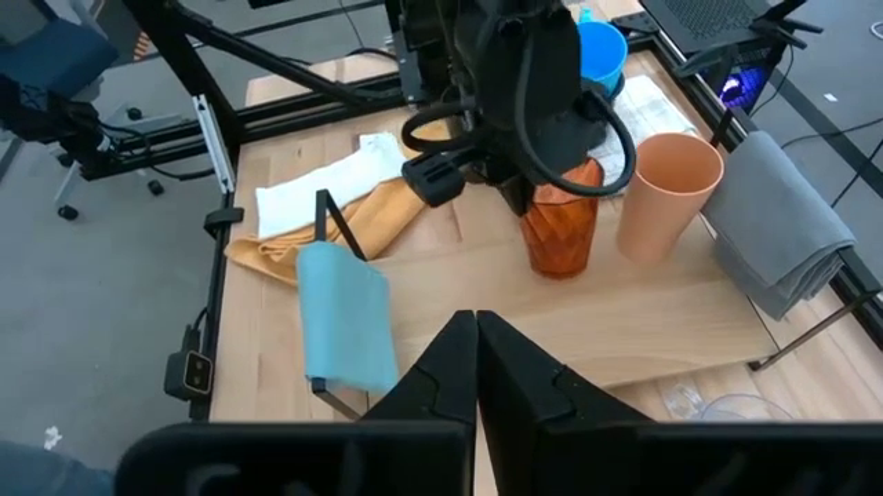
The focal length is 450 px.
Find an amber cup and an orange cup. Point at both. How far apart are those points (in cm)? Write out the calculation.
Amber cup: at (560, 226), depth ≈ 41.5 cm
Orange cup: at (667, 193), depth ≈ 38.9 cm
Gap in the image plane ≈ 9.1 cm
Depth gap = 41.5 - 38.9 = 2.6 cm
Distance = √(gap in the image plane² + depth gap²) = √(9.1² + 2.6²) = 9.5 cm
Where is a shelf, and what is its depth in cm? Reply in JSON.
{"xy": [649, 310], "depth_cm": 46.8}
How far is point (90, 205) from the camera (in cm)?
203.6
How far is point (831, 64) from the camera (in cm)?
191.1
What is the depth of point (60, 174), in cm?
220.7
